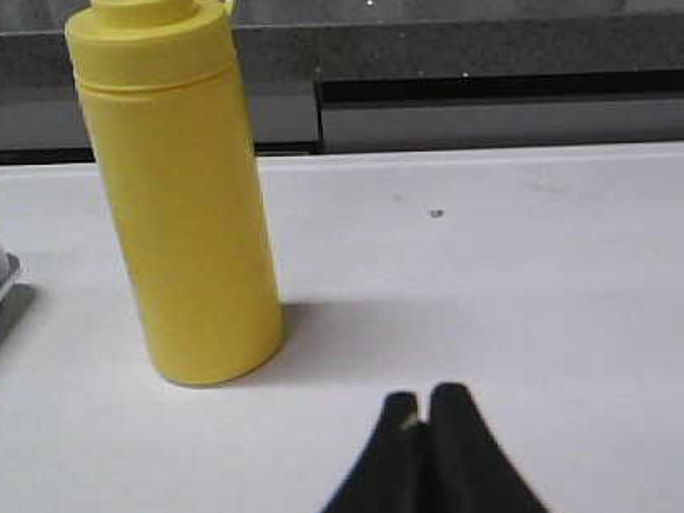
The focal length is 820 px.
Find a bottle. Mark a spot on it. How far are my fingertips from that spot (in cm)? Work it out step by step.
Where the fingertips would meet: pixel (446, 450), depth ~ 11.7 cm
Bottle: pixel (152, 49), depth ~ 29.7 cm
Forward = object depth - fingertip depth = 29.7 - 11.7 = 18.0 cm
Right of the fingertips ~ -10.2 cm
Down from the fingertips ~ -9.6 cm
Straight-line distance = sqrt(forward**2 + right**2 + down**2) = sqrt(18.0**2 + (-10.2)**2 + (-9.6)**2) = 22.8 cm
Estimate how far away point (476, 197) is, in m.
0.524
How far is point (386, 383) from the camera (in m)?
0.374
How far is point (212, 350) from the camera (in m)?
0.367
